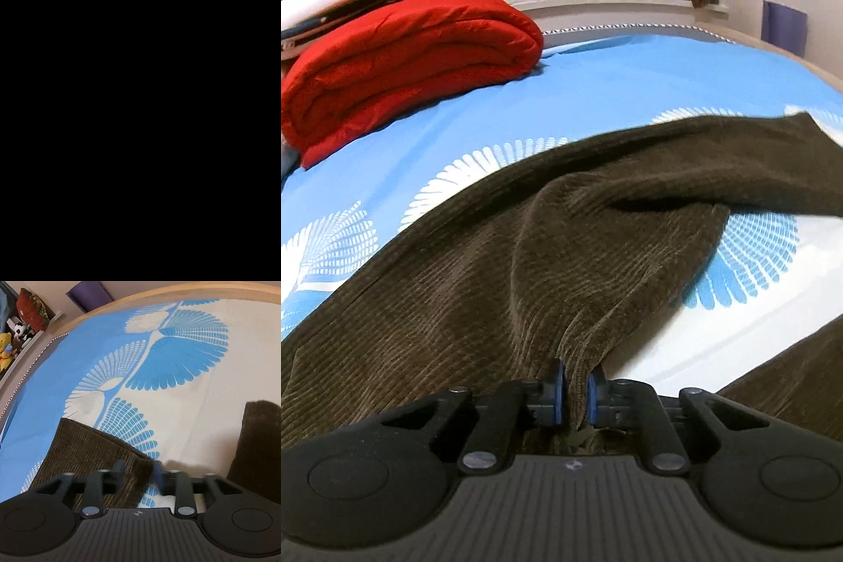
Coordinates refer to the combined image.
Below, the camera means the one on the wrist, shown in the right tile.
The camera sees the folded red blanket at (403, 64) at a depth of 467 mm.
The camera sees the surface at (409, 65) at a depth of 476 mm.
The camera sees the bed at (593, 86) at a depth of 510 mm.
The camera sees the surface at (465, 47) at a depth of 494 mm.
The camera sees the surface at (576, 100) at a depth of 474 mm.
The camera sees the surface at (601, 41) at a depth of 730 mm.
